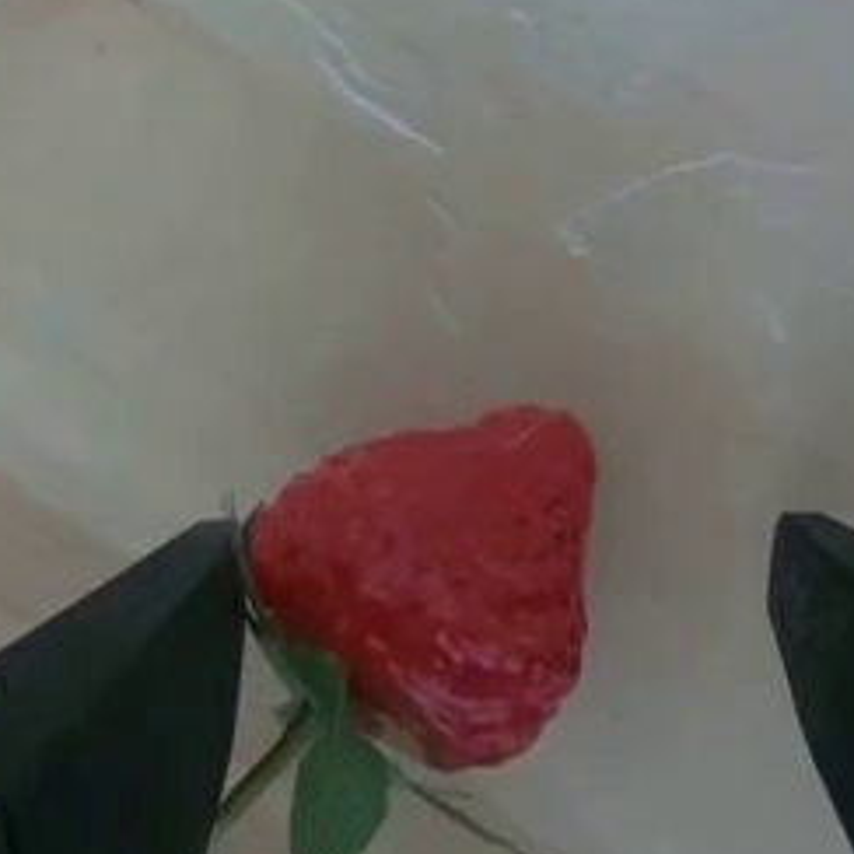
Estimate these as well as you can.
* **the red strawberry near (x=418, y=544)_width (cm):** 3
